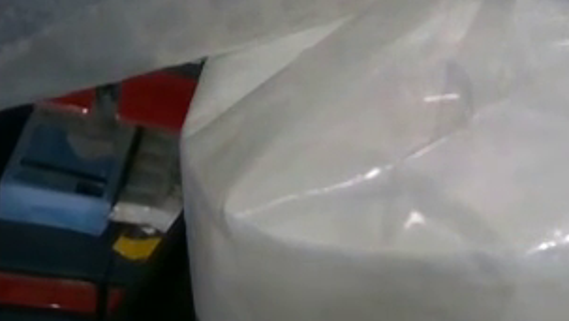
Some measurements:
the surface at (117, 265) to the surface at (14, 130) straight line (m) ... 0.208
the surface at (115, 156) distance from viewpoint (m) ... 0.786
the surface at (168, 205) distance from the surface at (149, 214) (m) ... 0.023
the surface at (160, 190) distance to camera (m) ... 0.776
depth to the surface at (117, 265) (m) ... 0.765
